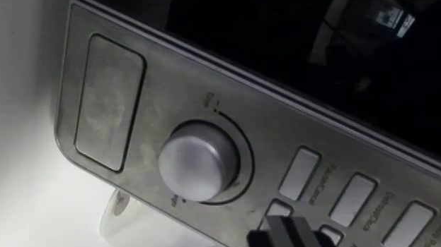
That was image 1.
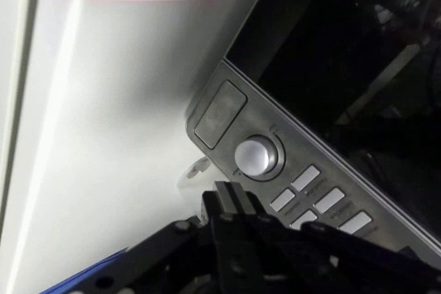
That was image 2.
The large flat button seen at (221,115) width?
27 mm.
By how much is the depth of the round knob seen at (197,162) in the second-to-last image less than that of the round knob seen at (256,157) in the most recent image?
57 mm.
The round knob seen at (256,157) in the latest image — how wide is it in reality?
34 mm.
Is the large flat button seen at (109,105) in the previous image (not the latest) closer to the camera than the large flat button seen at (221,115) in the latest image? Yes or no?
Yes.
